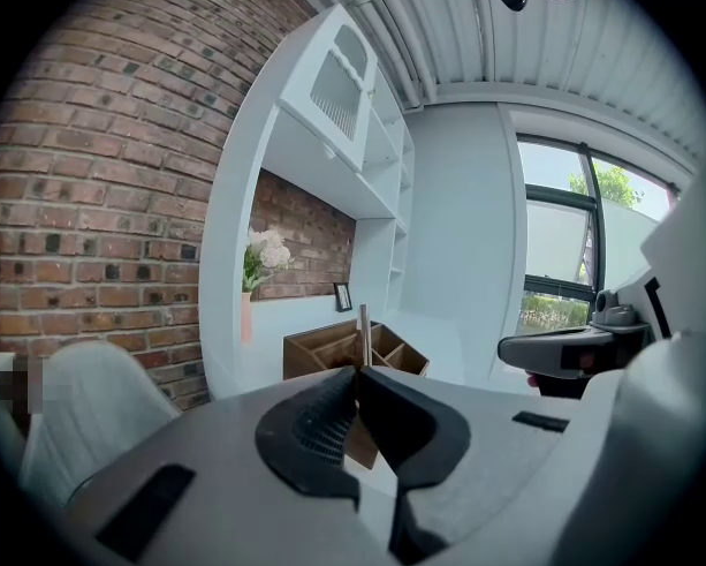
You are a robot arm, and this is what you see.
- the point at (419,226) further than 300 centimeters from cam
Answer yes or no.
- No
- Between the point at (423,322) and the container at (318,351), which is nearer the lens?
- the container at (318,351)
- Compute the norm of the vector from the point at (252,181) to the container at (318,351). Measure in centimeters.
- 27.2 centimeters
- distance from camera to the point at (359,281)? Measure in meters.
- The camera is 0.922 meters from the point at (359,281).
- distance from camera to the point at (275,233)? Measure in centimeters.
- It's 41.7 centimeters away.
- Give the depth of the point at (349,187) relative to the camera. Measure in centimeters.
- The camera is 56.2 centimeters from the point at (349,187).
